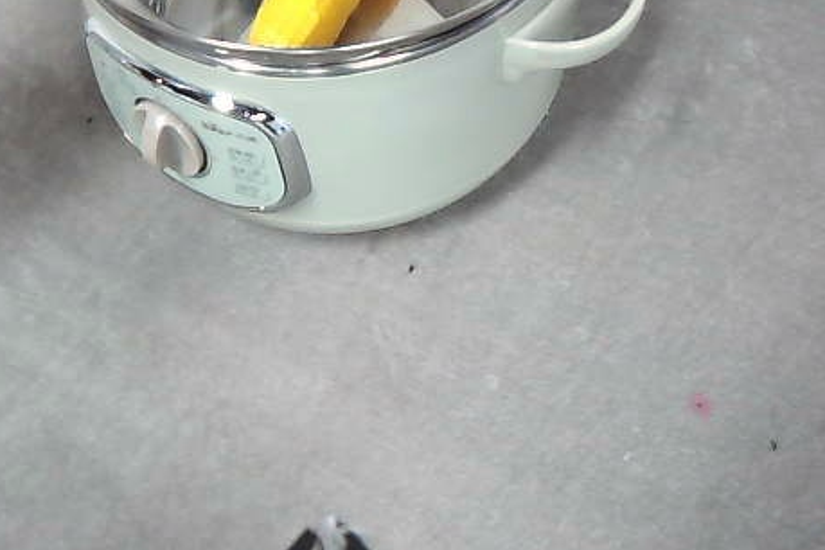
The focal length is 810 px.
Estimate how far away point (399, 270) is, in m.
0.435
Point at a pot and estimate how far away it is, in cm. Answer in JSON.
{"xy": [354, 137], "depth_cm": 35.1}
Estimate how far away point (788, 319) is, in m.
0.406
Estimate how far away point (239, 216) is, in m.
0.447
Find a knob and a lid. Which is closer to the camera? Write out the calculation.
Knob: at (168, 142), depth: about 36.3 cm
Lid: at (196, 8), depth: about 43.3 cm
Depths: 36.3 < 43.3
Closer: knob
